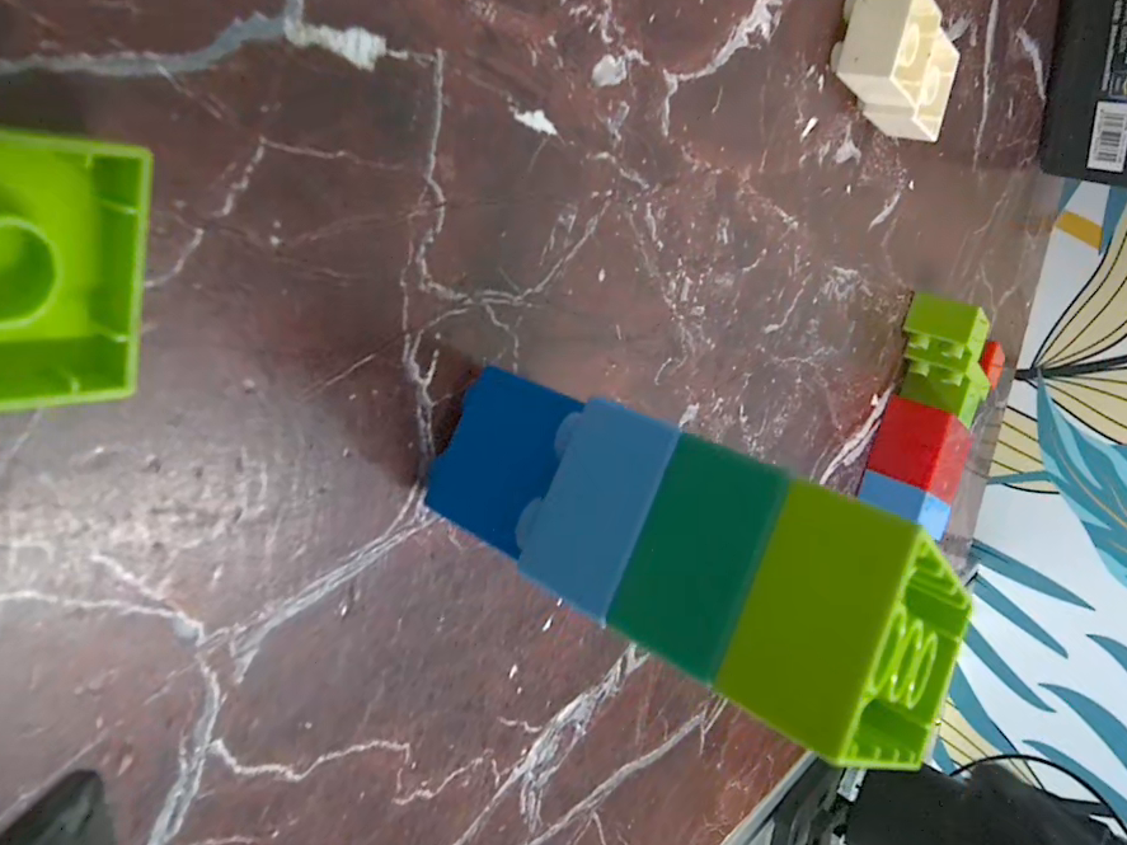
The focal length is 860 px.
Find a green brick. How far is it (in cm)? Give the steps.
Pixel: (717, 503)
Edges: (640, 535), (752, 580)
Apparent size = √((752 − 640)² + (580 − 535)²) = 121 px
Real size ≈ 1.8 cm
Distance = focal length × real size ÷ apparent size = 860 × 1.8 ÷ 121 = 12.8 cm
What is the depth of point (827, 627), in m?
0.117
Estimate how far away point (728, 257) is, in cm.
27.1
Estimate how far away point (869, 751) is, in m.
0.123
